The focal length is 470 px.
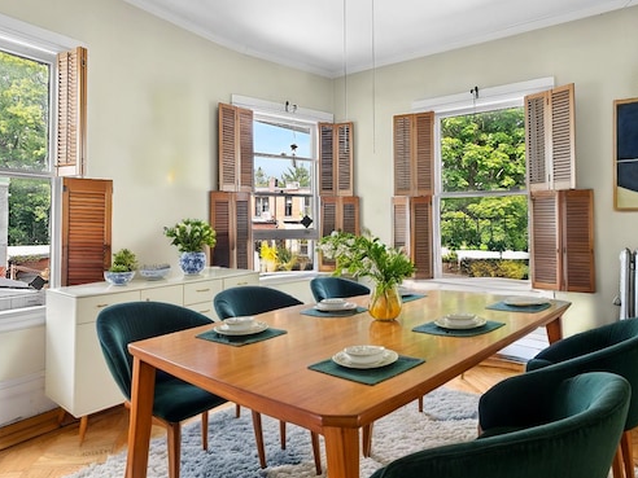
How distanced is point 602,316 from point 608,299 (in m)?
0.14

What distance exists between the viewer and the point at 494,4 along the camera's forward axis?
11.9 feet

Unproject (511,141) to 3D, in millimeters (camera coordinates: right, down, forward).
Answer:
(1745, -882, 4210)

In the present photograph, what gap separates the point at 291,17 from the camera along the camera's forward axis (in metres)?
3.80

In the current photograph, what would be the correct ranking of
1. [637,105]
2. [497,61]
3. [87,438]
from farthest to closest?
[497,61]
[637,105]
[87,438]

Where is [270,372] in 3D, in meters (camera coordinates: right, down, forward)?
(-0.15, 0.41, 1.43)

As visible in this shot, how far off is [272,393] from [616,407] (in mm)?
802

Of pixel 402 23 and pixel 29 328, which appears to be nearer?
pixel 29 328

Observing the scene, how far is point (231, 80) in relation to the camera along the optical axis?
4.29 m

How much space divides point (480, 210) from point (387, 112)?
1.41 meters

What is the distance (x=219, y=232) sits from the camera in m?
4.14

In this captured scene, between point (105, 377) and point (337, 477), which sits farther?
point (105, 377)

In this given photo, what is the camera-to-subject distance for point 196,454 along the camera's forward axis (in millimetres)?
2536

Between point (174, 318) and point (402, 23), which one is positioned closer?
point (174, 318)

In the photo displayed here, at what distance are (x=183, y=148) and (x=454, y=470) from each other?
11.6 feet

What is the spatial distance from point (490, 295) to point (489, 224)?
1663mm

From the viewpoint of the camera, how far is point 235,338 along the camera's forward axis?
1845 millimetres

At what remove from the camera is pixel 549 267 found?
12.5 feet

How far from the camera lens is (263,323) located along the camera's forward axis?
82.4 inches

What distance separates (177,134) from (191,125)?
0.18 metres

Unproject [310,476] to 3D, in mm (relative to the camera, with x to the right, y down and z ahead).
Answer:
(-41, 1167, 2305)

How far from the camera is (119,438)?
109 inches

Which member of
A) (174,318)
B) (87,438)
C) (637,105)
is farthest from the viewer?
(637,105)
